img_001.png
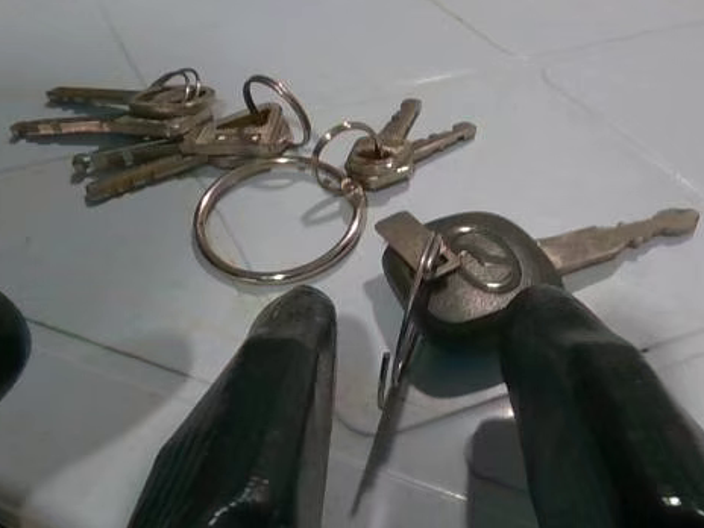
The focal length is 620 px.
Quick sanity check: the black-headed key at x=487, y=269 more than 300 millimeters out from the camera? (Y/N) N
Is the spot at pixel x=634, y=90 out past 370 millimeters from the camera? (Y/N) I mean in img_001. N
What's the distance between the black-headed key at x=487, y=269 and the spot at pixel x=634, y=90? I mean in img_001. 96 millimeters
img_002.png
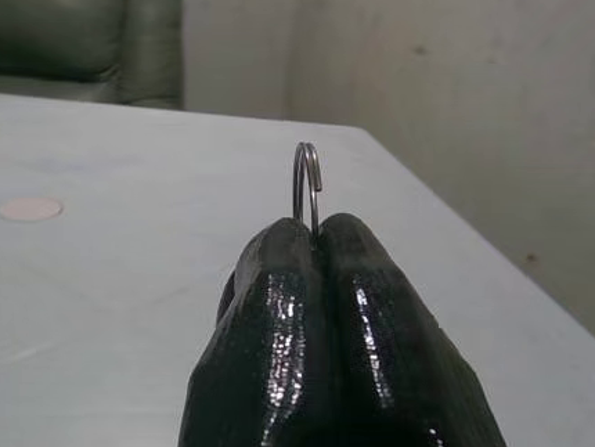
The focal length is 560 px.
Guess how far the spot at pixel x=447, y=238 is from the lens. The camera is 499 millimeters from the spot at pixel x=447, y=238.
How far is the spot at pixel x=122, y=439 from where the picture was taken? Maybe 240 millimeters.
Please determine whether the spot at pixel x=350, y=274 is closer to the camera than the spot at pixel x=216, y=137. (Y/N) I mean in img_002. Y
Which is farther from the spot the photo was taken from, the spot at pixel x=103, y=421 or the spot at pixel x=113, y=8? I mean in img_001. I think the spot at pixel x=113, y=8.
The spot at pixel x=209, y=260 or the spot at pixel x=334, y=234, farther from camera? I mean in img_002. The spot at pixel x=209, y=260 is deeper.
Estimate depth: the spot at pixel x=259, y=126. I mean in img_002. About 816 millimeters from the camera.
